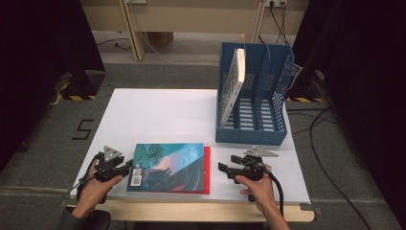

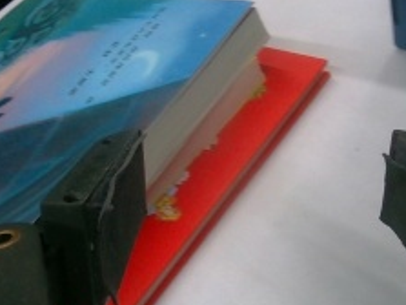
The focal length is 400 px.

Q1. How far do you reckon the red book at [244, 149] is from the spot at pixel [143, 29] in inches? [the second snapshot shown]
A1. 3.4

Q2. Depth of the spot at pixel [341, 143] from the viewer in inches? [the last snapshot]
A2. 6.8

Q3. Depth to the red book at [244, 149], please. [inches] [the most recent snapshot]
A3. 7.3

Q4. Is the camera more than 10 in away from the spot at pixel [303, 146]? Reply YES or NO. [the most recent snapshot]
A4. NO

